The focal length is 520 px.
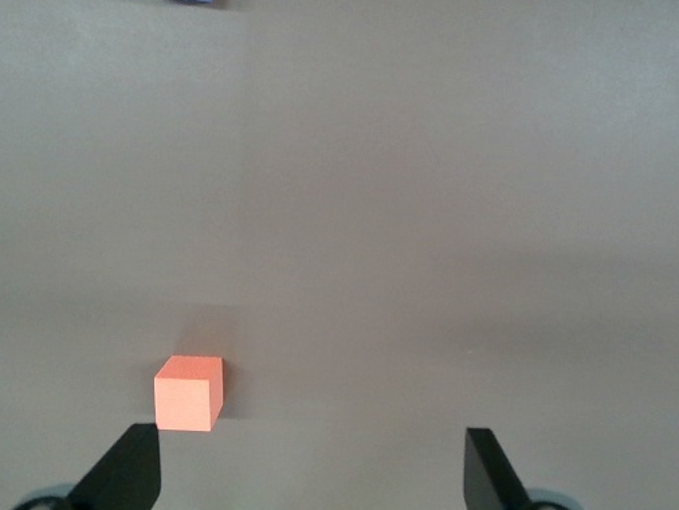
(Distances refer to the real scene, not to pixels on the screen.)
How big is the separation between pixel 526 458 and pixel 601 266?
262 mm

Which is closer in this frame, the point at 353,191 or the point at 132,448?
the point at 132,448

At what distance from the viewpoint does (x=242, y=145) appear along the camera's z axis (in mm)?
558

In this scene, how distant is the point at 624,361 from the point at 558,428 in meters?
0.116

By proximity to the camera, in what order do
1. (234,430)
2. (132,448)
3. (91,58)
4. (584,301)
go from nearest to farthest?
(132,448) < (91,58) < (584,301) < (234,430)

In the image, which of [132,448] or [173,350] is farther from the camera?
[173,350]

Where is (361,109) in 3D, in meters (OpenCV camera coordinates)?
(0.024, -0.154, 0.547)

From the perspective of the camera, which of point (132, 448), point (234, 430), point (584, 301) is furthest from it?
point (234, 430)

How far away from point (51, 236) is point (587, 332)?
62.9 cm

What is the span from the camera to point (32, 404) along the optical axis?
0.643 meters

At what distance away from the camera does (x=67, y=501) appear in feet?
0.385

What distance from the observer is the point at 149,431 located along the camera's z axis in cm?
15.7

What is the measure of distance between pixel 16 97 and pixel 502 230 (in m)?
0.542

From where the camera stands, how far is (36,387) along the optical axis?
63.7 centimetres

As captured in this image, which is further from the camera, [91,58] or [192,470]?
[192,470]

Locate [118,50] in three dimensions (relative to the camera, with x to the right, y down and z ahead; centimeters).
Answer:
(-22.7, -21.1, 53.4)

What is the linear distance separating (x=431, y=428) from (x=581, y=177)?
1.141 feet

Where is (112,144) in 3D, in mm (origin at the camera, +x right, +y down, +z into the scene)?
(-244, -119, 559)

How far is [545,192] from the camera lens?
0.568 meters

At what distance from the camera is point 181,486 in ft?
2.210

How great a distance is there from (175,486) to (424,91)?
573mm

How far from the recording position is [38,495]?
67.7cm

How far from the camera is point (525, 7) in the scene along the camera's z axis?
518 mm
